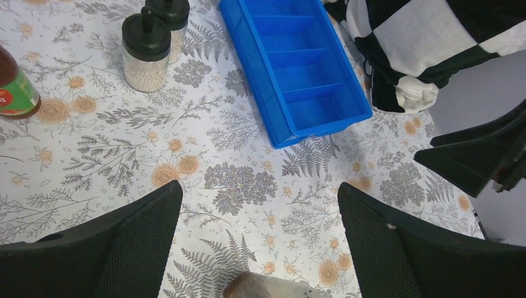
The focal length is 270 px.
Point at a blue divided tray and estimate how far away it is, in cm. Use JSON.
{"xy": [311, 102], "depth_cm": 57.6}
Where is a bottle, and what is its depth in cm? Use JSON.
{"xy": [18, 94], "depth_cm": 31.7}
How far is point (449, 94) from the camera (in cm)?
73.8
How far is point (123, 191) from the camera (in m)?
0.382
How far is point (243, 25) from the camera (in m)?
0.489
